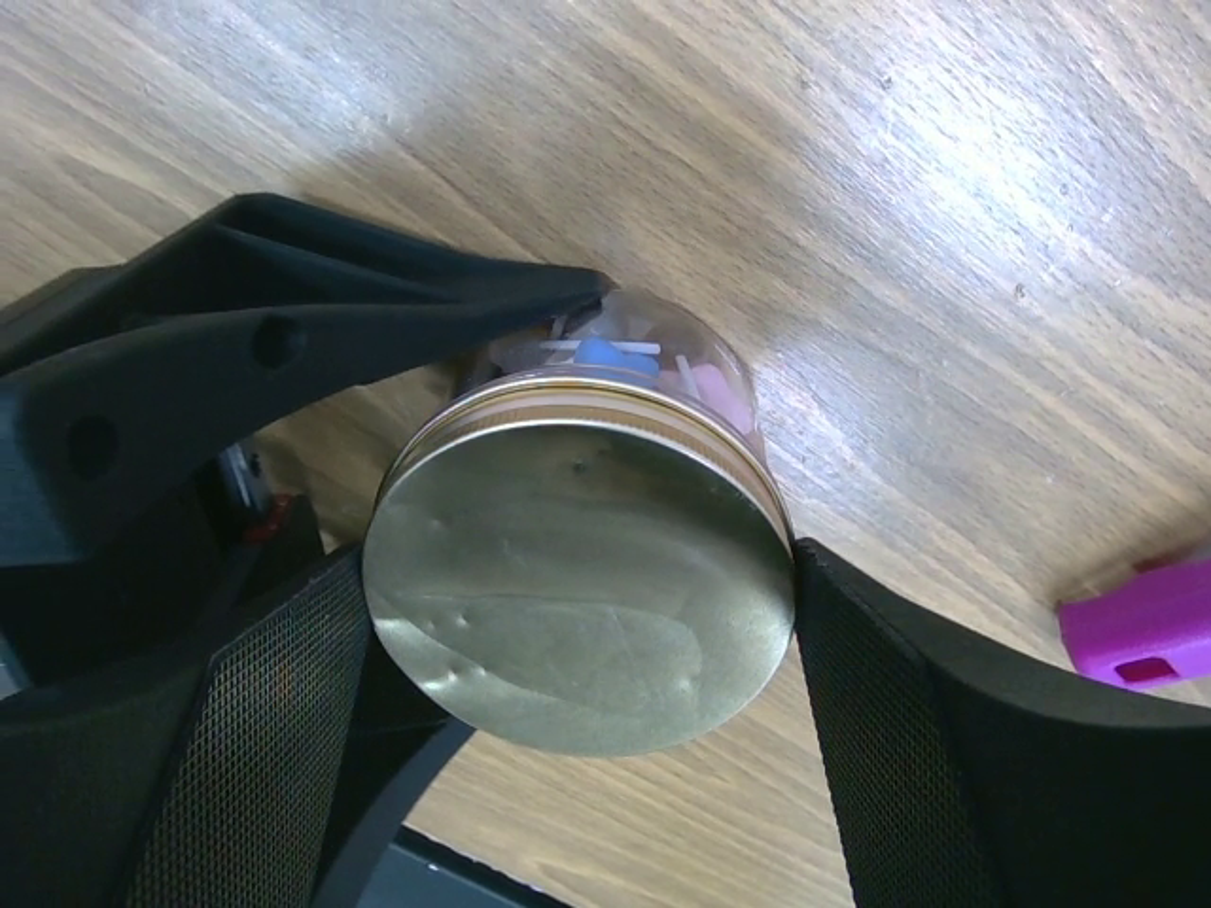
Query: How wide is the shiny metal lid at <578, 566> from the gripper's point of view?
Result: Around 3.0 inches across.
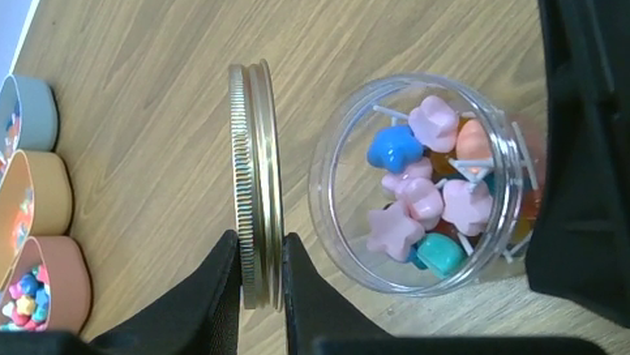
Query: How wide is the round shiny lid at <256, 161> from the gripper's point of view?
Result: Around 0.5 inches across.
